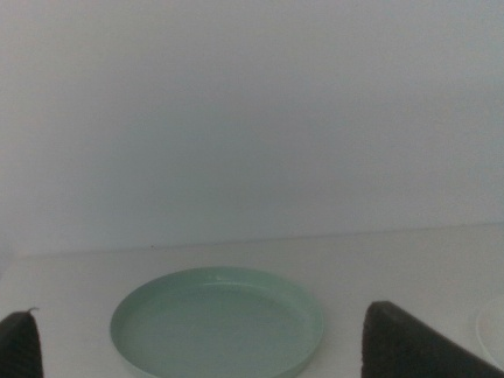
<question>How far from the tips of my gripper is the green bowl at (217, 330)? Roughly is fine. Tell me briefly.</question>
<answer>I estimate 36 centimeters.</answer>
